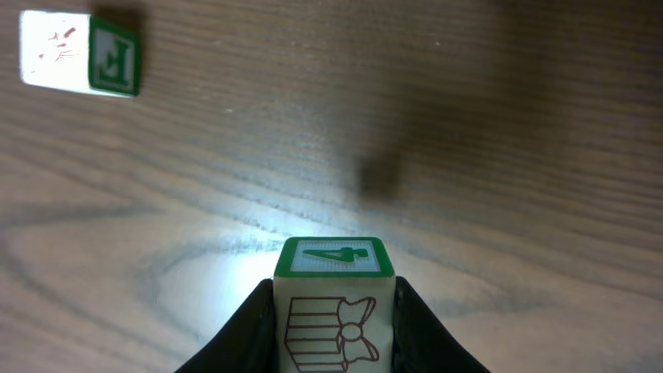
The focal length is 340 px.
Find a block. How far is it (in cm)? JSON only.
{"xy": [335, 279], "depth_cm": 8.1}
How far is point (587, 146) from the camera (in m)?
0.14
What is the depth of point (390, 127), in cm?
15.2
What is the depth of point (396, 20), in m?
0.15
